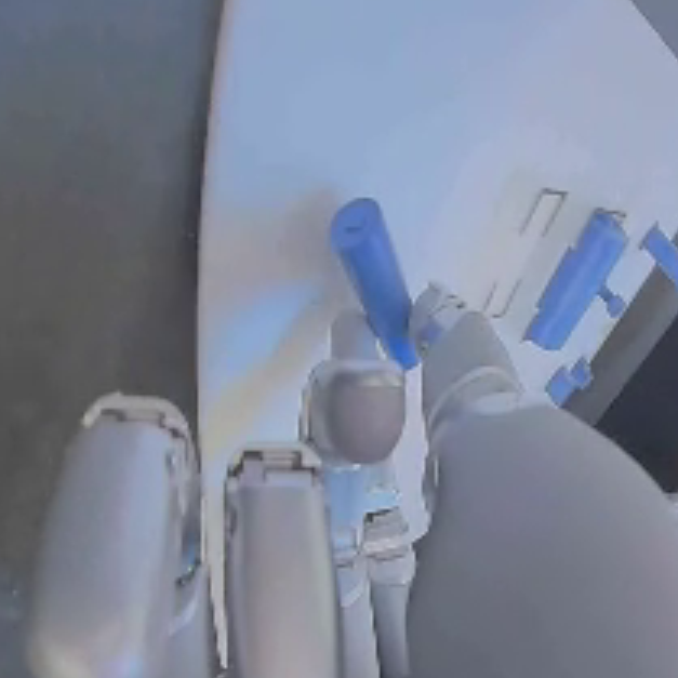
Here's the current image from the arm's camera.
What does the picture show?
A grey robotic hand holds a blue cylindrical piece between its fingers over a pale surface, with more blue parts lying to the right.

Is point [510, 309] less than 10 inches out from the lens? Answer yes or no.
Yes

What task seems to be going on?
Picking up or placing a blue cylindrical part

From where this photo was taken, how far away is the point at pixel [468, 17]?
4.2 inches

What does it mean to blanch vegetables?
Boil briefly, then cool in ice water

